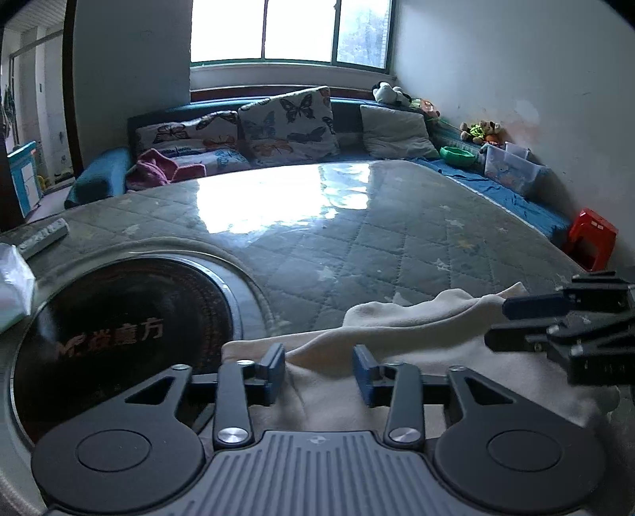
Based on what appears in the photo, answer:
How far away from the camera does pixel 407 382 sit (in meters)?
0.09

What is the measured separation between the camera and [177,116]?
137.5 cm

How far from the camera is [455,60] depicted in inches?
69.91

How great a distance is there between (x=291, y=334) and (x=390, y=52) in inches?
129.89

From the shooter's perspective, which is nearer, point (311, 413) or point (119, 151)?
point (311, 413)

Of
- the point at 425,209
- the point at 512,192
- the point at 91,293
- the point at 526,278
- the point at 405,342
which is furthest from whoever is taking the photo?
the point at 512,192

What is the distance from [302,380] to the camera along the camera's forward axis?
0.16m

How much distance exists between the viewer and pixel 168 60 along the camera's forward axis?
1.21 metres

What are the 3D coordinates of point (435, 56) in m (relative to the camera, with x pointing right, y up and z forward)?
(1.051, 2.004, 1.926)

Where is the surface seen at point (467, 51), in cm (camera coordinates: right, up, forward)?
(121.6, 186.5, 163.9)

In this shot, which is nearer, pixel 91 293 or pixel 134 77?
pixel 91 293

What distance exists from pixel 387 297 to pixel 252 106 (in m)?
1.66

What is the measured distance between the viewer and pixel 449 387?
86 mm

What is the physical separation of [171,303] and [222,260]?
2.81 inches

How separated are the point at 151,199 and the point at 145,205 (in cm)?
2.2

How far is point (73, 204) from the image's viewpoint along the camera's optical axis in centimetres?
77.9

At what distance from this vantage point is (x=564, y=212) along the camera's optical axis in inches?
56.71
